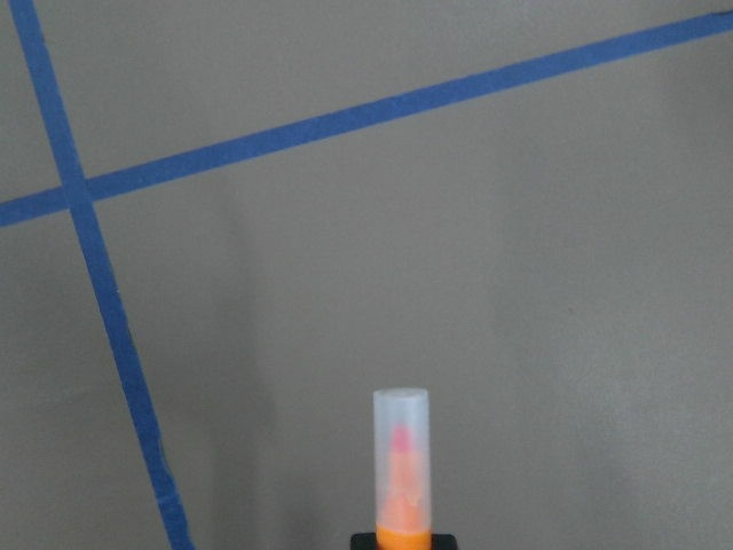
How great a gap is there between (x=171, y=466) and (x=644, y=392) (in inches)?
8.63

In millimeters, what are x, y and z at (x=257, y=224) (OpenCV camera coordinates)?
(-49, -24, 236)

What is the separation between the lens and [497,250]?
0.798 ft

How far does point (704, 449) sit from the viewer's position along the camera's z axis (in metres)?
0.252

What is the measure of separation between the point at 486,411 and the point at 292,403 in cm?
8.8

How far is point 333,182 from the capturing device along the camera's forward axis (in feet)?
0.781

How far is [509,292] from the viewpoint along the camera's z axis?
9.61 inches

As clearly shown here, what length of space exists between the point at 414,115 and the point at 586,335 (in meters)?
0.129

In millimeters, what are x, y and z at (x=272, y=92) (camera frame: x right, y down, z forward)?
(-42, -82, 236)

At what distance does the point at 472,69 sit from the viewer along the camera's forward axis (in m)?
0.241

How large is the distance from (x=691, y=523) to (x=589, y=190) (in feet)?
0.543

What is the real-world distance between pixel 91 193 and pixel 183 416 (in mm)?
106

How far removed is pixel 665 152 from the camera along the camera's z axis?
24.8cm

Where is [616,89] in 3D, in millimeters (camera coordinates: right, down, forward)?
(116, -87, 245)

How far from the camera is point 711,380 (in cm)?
25.1

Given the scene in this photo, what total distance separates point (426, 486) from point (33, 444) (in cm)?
17.7

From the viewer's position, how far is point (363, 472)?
24.1cm

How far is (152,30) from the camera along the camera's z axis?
23.2 centimetres
